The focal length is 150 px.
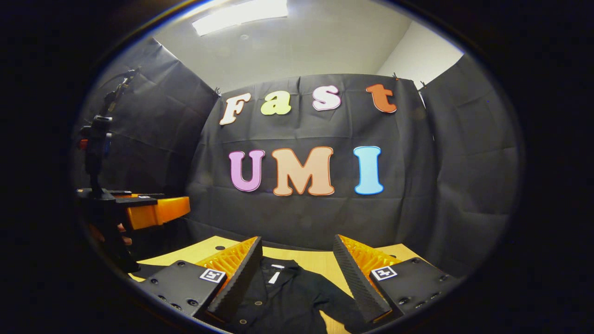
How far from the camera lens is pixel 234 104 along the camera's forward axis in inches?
42.86

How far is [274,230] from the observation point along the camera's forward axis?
3.007ft

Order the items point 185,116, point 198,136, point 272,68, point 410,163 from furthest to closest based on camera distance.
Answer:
point 272,68, point 198,136, point 185,116, point 410,163

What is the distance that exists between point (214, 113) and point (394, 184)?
60.00 inches

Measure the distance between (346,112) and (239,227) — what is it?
1.13m

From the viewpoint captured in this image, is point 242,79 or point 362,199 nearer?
point 362,199

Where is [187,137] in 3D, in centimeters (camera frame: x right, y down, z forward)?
(-81.8, -39.0, 93.0)

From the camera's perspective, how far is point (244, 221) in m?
0.97

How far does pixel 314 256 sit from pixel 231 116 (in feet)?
4.15

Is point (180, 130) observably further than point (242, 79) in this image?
No

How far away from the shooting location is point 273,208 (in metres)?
0.93

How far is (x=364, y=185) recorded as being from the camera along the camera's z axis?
0.80m

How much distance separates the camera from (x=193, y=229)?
1.08m

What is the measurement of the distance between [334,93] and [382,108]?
0.36 metres

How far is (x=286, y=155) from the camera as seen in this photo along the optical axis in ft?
3.07

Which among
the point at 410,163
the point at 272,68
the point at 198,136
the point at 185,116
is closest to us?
the point at 410,163

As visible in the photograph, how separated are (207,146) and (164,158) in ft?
1.36

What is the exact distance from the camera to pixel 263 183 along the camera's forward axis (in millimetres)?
957

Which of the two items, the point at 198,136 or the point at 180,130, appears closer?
the point at 180,130

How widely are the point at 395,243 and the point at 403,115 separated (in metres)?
0.94

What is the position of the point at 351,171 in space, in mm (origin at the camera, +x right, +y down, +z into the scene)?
(333, -63, 827)

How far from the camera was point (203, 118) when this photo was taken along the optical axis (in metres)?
1.03

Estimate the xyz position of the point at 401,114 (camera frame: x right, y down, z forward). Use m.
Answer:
(0.740, -0.520, 0.757)
